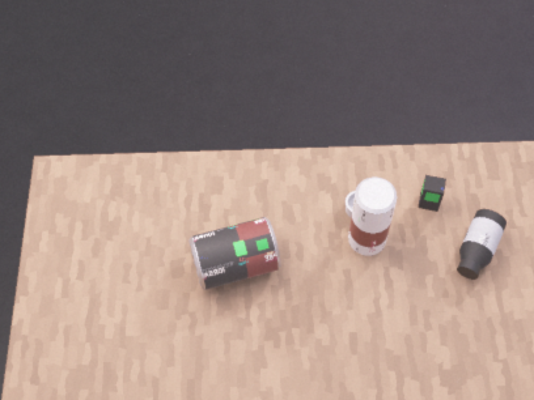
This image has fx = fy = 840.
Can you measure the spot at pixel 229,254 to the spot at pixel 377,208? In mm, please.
201
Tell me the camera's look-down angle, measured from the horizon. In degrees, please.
62
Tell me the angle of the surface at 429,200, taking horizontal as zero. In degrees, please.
90
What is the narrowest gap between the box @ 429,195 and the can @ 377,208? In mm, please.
64
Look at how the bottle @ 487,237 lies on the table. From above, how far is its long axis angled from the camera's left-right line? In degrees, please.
62
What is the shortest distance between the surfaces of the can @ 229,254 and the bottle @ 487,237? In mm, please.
238
